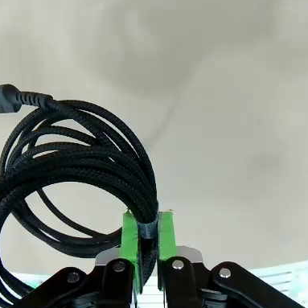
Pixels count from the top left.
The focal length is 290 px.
**Question:** Next: pixel column 241, row 298 or pixel column 232, row 204, which is closer to the camera? Tell me briefly.
**Answer:** Pixel column 241, row 298 is closer.

**Question:** How far is pixel column 4, row 126 from me, looking through this camera? A rough figure will do. Tell me briefly.
**Answer:** It's 0.34 meters away.

**Question:** How much distance lies between pixel column 51, row 175 and pixel column 241, row 298, point to point? A rough figure will do. Tell me briefly.
**Answer:** Straight line: 0.09 meters.

**Question:** Of the two, pixel column 51, row 175 and pixel column 286, row 203, which is closest to the camera? Tell me briefly.
**Answer:** Pixel column 51, row 175 is closer.

**Question:** i need the depth for pixel column 143, row 126
A rough figure will do. Tell me briefly.
**Answer:** It's 0.32 meters away.

**Question:** Distance of pixel column 231, row 208 from the lens? A rough figure will do. Tell me briefly.
**Answer:** Close to 0.35 meters.

